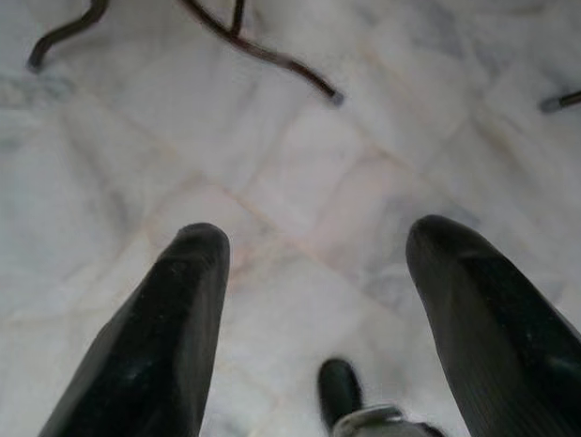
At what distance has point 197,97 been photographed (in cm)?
79.4

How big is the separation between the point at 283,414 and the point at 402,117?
0.598 m

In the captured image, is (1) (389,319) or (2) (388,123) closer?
(1) (389,319)

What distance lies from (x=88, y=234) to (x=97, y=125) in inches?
9.45

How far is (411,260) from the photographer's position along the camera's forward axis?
0.362ft

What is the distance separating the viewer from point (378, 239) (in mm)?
685

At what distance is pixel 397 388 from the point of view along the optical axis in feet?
2.030

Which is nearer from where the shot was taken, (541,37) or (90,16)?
(90,16)

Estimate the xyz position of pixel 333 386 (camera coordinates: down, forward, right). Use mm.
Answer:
(264, 597, 68)

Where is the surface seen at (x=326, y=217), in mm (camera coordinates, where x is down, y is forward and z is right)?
(-1, 696, 65)

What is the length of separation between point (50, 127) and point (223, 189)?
405 millimetres

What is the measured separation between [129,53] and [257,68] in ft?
0.950

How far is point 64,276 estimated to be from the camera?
678mm

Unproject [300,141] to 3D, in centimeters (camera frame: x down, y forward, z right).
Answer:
(-14.9, 74.0, 2.0)

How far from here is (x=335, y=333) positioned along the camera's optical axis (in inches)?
25.33

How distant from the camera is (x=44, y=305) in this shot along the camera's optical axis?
0.666m

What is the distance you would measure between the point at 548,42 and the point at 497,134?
0.825 ft

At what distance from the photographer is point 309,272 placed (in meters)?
0.671

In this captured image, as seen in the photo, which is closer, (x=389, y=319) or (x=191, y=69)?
(x=389, y=319)

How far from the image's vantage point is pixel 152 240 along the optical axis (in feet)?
2.259

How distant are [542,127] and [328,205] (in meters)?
0.501
